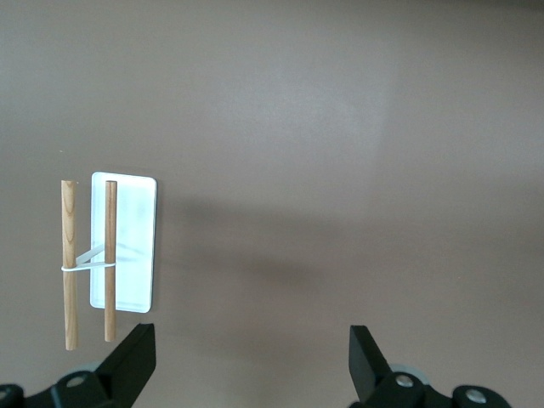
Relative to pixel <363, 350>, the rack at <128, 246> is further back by 43 centimeters.
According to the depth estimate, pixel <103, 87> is 52 centimeters from the camera.
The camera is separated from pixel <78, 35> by 51 centimeters.
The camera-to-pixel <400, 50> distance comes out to 51 centimeters.
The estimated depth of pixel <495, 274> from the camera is 57 centimeters.
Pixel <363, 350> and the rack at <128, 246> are 52 centimeters apart.
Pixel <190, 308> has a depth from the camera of 58 centimeters.
